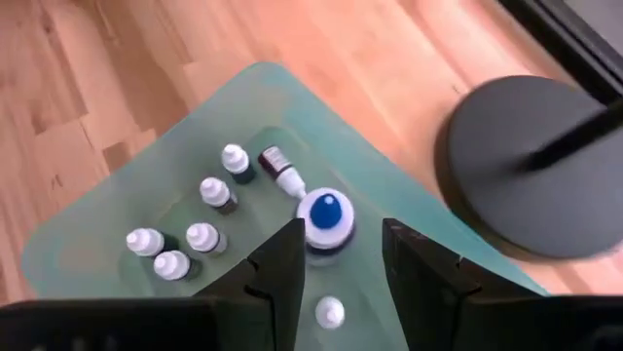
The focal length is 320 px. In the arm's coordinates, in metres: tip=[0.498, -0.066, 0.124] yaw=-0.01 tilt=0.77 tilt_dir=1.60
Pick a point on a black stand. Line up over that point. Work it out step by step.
Black stand: at (535, 167)
Going straight down, the gripper lands at: (338, 275)
Gap right in the picture ≈ 0.147 m
Gap up in the picture ≈ 0.074 m
Picture right, in the arm's axes = (cos(yaw), sin(yaw)) = (cos(-0.01), sin(-0.01)) = (1.000, -0.010)
Picture up, in the arm's axes = (-sin(yaw), cos(yaw)) = (0.010, 1.000)
Move = gap right × picture right + gap up × picture up = 0.147 × (1.000, -0.010) + 0.074 × (0.010, 1.000) = (0.148, 0.073) m
New position = tip + move = (0.498, -0.066) + (0.148, 0.073) = (0.646, 0.007) m
Length of the move = √(0.148² + 0.073²) = 0.165 m
Lined up before moving (within 0.02 m)? 0.165 ≥ 0.02, so no
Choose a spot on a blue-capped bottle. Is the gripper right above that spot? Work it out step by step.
Blue-capped bottle: at (324, 216)
Going straight down, the gripper lands at: (338, 275)
Gap right in the picture ≈ -0.009 m
Gap up in the picture ≈ 0.015 m
Picture right, in the arm's axes = (cos(yaw), sin(yaw)) = (cos(-0.01), sin(-0.01)) = (1.000, -0.010)
Picture up, in the arm's axes = (-sin(yaw), cos(yaw)) = (0.010, 1.000)
Move = gap right × picture right + gap up × picture up = -0.009 × (1.000, -0.010) + 0.015 × (0.010, 1.000) = (-0.009, 0.015) m
New position = tip + move = (0.498, -0.066) + (-0.009, 0.015) = (0.489, -0.051) m
Length of the move = √((-0.009)² + 0.015²) = 0.017 m
Lined up (within 0.02 m)? 0.017 < 0.02, so yes
